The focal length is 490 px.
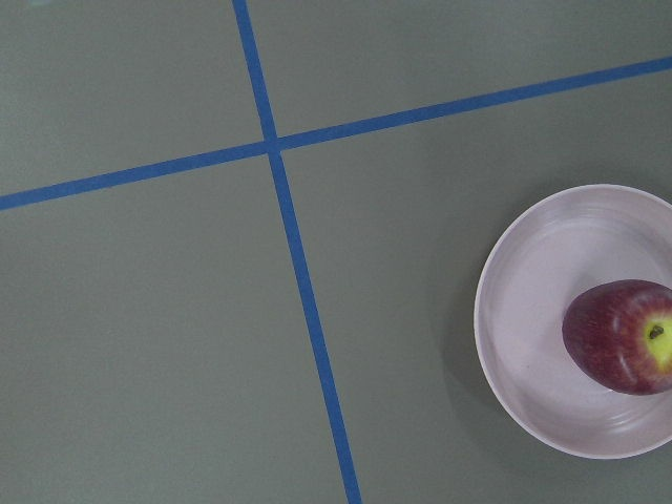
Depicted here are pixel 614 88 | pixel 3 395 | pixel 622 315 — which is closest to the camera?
pixel 622 315

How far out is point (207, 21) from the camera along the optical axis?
0.371 m

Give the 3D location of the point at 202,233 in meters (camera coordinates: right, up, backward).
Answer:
(-0.100, 0.015, -0.364)

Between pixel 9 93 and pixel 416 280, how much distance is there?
1.096 ft

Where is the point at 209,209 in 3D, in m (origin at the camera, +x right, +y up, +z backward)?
(-0.095, 0.033, -0.365)

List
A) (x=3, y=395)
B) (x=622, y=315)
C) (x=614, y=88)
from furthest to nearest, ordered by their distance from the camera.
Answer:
(x=614, y=88) > (x=3, y=395) > (x=622, y=315)

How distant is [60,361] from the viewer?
354mm

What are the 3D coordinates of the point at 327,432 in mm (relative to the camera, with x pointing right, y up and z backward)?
(-7, -133, -365)

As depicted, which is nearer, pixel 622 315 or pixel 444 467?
pixel 622 315

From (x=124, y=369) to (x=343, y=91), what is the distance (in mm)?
265

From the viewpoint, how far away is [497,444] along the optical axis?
1.222 ft

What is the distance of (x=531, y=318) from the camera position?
37.3cm

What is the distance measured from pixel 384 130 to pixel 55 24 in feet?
0.854

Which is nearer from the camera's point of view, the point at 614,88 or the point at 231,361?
the point at 231,361

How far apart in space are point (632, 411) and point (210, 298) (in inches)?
12.98

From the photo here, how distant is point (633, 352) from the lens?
309 mm

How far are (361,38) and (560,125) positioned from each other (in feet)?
0.561

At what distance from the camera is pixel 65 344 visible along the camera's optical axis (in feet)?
1.163

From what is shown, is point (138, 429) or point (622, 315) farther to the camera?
point (138, 429)

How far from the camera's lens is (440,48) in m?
0.382

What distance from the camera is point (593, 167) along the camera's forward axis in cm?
38.7

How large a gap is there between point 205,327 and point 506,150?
10.57 inches

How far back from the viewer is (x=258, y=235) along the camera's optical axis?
0.367 metres
